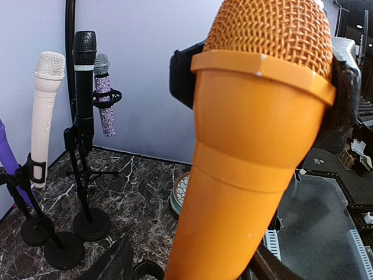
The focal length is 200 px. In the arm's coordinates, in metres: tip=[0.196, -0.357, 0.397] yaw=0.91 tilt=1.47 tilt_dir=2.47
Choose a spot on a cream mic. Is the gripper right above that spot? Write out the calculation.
Cream mic: pixel (44, 117)
Spot straight below the gripper: (186, 246)
Offset right in the image ≈ -0.207 m
Offset up in the image ≈ 0.177 m
Image right, in the arm's axes = (cos(yaw), sin(yaw)) = (cos(0.91), sin(0.91)) = (0.614, 0.790)
Image up, in the arm's axes = (-sin(yaw), cos(yaw)) = (-0.790, 0.614)
Move = offset right × image right + offset up × image up = -0.207 × (0.614, 0.790) + 0.177 × (-0.790, 0.614) = (-0.267, -0.055) m
New position = tip + move = (0.196, -0.357) + (-0.267, -0.055) = (-0.071, -0.412) m
Length of the move = √((-0.267)² + (-0.055)²) = 0.273 m
Lined up (within 0.02 m)? 0.273 ≥ 0.02, so no
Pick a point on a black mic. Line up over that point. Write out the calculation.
Black mic: pixel (84, 76)
Spot straight below the gripper: (186, 246)
Offset right in the image ≈ -0.177 m
Offset up in the image ≈ 0.272 m
Image right, in the arm's axes = (cos(yaw), sin(yaw)) = (cos(0.91), sin(0.91)) = (0.614, 0.790)
Image up, in the arm's axes = (-sin(yaw), cos(yaw)) = (-0.790, 0.614)
Move = offset right × image right + offset up × image up = -0.177 × (0.614, 0.790) + 0.272 × (-0.790, 0.614) = (-0.324, 0.027) m
New position = tip + move = (0.196, -0.357) + (-0.324, 0.027) = (-0.128, -0.330) m
Length of the move = √((-0.324)² + 0.027²) = 0.325 m
Lined up before the move (within 0.02 m)? 0.325 ≥ 0.02, so no
